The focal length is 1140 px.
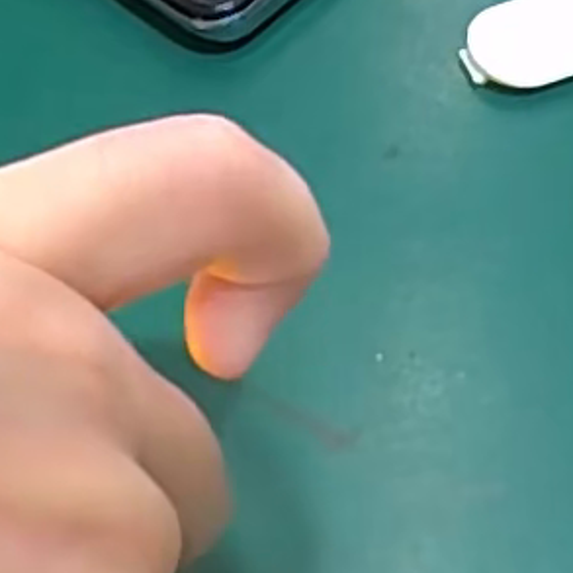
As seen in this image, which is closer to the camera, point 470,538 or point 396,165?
point 470,538

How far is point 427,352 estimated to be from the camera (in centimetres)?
18.3

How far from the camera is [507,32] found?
8.19 inches

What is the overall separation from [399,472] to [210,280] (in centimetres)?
6.5

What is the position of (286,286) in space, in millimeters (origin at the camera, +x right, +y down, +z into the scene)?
(0, 0, 121)

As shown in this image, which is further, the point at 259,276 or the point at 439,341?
the point at 439,341

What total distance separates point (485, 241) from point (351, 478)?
4.7 cm

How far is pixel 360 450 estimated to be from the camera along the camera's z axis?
177 mm

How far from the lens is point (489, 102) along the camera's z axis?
0.673 feet

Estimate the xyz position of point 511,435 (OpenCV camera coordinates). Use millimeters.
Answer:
(35, 23, 175)

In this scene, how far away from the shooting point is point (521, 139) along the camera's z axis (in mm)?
201

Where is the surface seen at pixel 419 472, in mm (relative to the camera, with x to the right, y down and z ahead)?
(20, 28, 174)

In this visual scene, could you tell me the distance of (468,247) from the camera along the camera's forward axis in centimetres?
19.2

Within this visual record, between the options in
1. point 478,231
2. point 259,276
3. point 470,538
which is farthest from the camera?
point 478,231

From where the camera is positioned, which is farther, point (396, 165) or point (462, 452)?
point (396, 165)

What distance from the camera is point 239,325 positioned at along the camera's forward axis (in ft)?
0.41

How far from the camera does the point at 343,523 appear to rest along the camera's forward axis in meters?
0.17

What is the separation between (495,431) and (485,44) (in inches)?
2.93

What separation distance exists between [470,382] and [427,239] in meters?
0.03

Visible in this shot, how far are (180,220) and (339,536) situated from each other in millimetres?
80

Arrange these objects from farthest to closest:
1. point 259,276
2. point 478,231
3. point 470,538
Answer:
point 478,231, point 470,538, point 259,276

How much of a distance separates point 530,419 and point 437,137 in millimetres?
56

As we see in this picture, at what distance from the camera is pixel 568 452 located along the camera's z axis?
0.566ft
